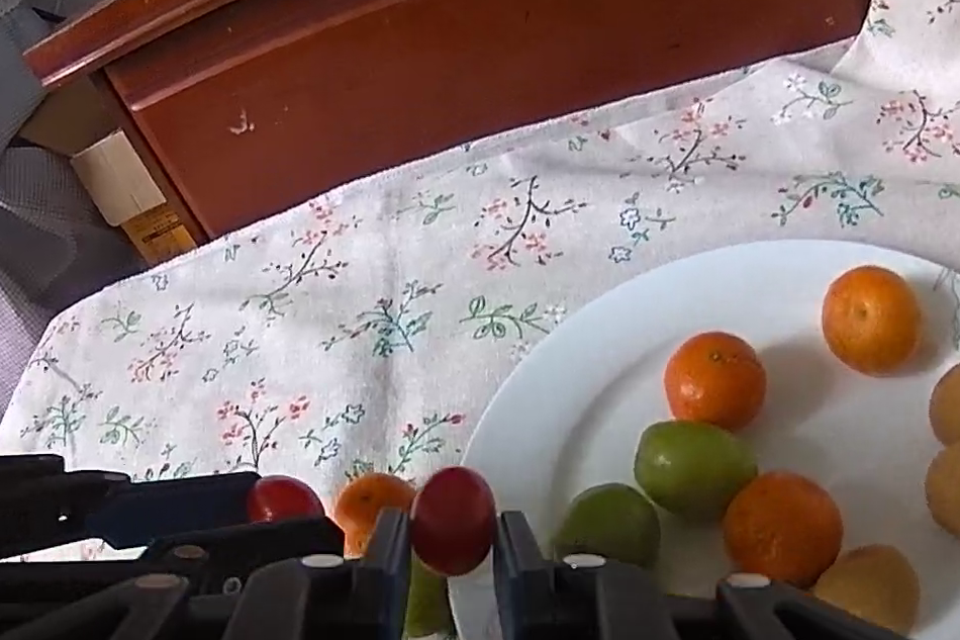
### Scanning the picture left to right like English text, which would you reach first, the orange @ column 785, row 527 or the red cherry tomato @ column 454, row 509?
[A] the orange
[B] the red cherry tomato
B

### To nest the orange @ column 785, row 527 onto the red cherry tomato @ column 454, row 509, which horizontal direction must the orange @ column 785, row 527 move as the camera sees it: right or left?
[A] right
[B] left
B

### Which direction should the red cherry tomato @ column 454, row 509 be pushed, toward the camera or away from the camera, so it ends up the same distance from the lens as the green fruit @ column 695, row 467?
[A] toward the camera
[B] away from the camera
B

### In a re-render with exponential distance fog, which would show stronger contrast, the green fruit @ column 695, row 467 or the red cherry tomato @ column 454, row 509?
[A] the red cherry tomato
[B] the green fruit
A

